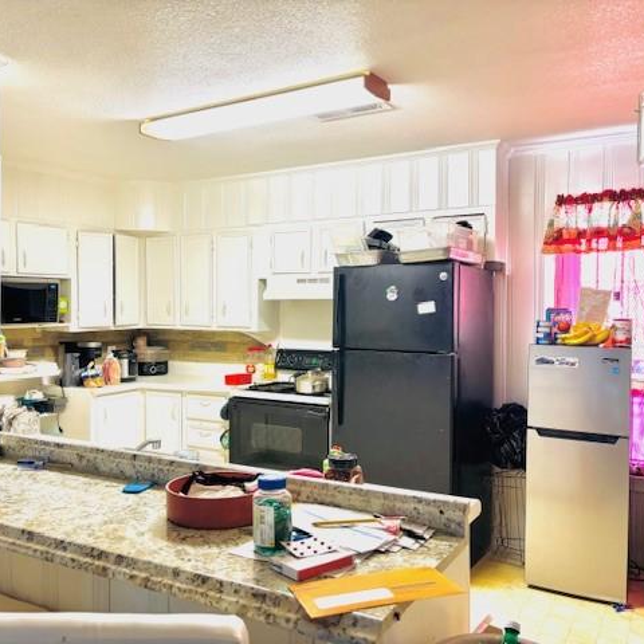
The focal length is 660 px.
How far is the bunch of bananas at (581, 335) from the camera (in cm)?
333.6
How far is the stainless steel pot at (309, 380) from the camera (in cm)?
424.2
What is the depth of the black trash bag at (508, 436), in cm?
377.0
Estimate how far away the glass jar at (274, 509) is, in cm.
145.6
